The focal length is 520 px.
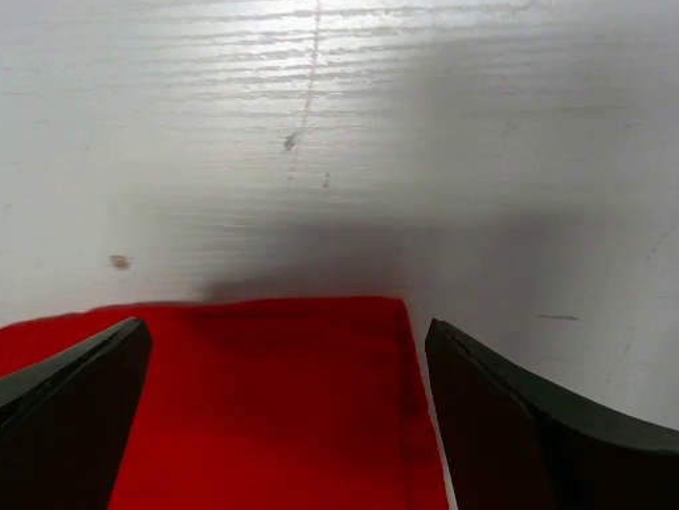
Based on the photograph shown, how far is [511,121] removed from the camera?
145 millimetres

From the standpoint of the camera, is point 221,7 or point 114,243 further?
point 114,243

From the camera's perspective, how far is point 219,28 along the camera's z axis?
5.80 inches

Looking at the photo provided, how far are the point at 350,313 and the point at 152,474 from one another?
10.7cm

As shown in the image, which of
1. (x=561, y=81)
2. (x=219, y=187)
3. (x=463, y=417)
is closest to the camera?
(x=463, y=417)

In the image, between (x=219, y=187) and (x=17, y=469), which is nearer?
(x=17, y=469)

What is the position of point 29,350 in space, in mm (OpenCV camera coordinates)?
(-119, 37, 190)

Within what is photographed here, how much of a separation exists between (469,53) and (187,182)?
9.0cm

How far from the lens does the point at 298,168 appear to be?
0.514 ft

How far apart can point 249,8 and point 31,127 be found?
8.2cm

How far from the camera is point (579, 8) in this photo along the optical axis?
13.5 cm

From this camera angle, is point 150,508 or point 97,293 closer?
point 97,293

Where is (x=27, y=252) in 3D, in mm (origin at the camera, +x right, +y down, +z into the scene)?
(-112, -1, 178)

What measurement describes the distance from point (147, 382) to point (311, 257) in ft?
0.26

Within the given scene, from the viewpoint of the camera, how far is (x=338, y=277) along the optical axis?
0.17 meters

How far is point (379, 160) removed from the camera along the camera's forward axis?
153mm

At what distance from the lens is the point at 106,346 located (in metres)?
0.12

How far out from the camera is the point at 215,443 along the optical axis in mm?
190

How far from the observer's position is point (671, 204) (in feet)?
0.48

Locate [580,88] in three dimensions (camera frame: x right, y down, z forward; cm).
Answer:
(6.3, -4.4, 14.0)

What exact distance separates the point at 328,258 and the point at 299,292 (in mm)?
15

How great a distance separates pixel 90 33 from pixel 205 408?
0.13m

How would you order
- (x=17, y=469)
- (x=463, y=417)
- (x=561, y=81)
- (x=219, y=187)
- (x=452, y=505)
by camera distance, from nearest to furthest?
(x=17, y=469) → (x=463, y=417) → (x=561, y=81) → (x=219, y=187) → (x=452, y=505)
